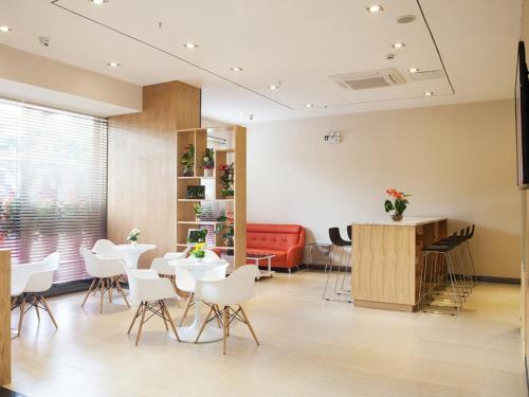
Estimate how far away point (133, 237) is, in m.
6.29
